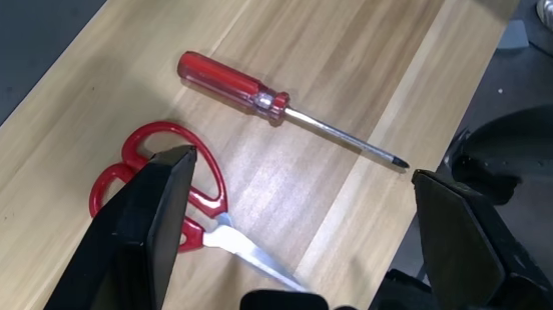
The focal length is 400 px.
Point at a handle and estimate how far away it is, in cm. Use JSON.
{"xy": [220, 79], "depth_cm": 28.4}
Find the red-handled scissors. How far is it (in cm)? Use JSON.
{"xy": [225, 237], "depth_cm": 26.2}
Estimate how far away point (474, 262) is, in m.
0.087
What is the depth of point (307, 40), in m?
0.302
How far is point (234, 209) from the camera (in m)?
0.270
